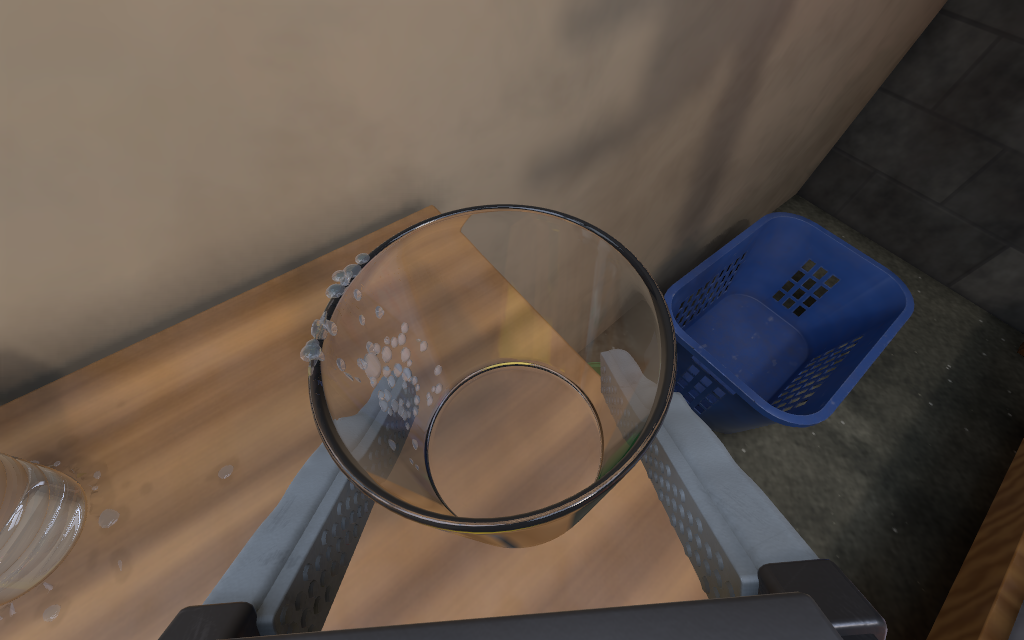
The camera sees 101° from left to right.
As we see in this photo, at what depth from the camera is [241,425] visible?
0.822 ft

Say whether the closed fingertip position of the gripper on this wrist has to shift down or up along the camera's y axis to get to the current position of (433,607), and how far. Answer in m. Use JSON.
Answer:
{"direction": "down", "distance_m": 0.118}

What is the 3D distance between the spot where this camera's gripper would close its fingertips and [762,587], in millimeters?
109

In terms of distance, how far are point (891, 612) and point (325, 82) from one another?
4.308 ft

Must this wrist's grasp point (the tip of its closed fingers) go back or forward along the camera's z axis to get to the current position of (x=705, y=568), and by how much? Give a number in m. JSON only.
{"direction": "back", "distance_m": 0.086}

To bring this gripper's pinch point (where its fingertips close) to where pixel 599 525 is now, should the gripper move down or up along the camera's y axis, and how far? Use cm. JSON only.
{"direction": "down", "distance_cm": 9.0}

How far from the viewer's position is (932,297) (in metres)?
1.365

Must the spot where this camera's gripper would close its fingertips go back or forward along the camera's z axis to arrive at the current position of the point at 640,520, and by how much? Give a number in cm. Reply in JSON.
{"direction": "forward", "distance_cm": 7.0}

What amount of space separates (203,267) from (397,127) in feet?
0.531

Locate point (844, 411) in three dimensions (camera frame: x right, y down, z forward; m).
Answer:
(0.874, 0.240, 1.119)

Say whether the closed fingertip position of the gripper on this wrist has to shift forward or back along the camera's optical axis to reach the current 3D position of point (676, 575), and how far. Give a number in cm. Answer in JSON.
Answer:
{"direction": "forward", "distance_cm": 5.7}

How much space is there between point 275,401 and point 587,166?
41.4 centimetres

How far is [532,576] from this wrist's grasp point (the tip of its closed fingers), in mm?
121

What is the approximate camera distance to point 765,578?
67 millimetres

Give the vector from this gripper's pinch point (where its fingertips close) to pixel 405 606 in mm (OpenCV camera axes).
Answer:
(-50, 117, 41)

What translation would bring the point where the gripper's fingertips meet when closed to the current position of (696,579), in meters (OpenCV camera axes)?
(0.098, 0.113, 0.056)

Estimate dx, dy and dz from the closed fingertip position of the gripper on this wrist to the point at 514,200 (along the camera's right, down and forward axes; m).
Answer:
(0.004, -0.152, 0.293)

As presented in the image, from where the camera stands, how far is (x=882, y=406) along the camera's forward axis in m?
1.135

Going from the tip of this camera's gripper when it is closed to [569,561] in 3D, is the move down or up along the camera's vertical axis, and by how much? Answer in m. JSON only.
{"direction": "down", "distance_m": 0.104}

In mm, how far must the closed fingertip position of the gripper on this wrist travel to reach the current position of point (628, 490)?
129
